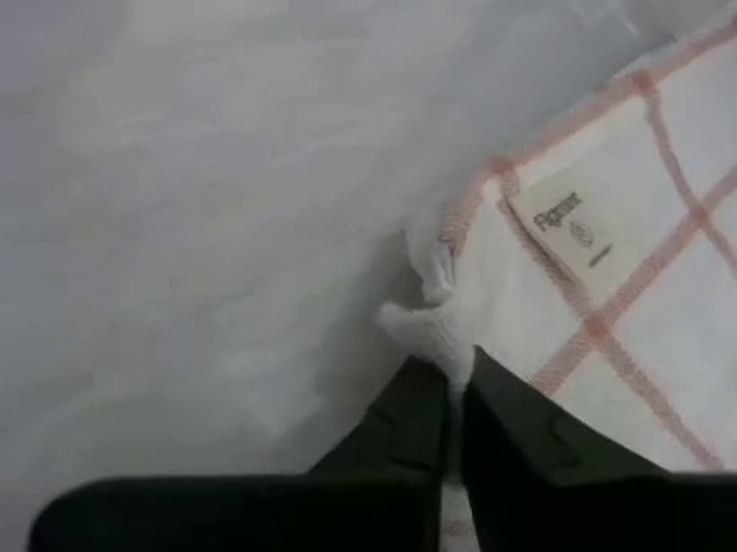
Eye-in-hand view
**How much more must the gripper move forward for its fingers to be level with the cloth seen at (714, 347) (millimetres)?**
I'd say 47mm.

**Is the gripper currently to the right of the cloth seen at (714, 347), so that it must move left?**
No.

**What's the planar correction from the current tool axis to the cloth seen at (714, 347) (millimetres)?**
Go 89mm to the right and 21mm down.

